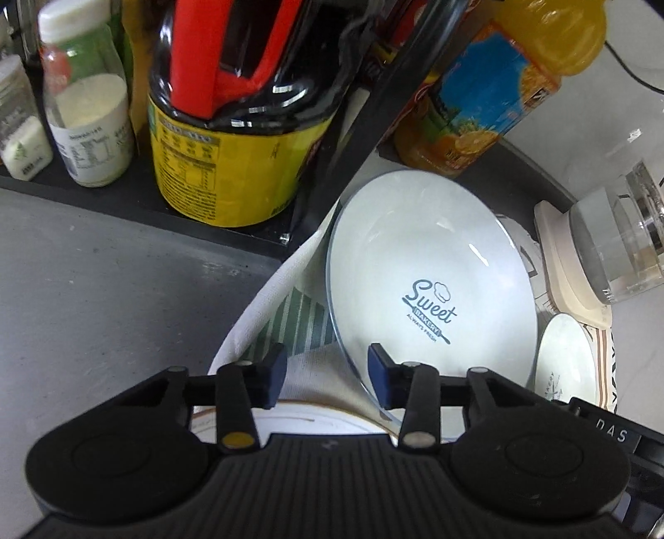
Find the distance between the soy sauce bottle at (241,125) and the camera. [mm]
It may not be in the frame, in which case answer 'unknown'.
108 millimetres.

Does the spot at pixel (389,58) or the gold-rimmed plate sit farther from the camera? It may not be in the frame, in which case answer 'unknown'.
The spot at pixel (389,58).

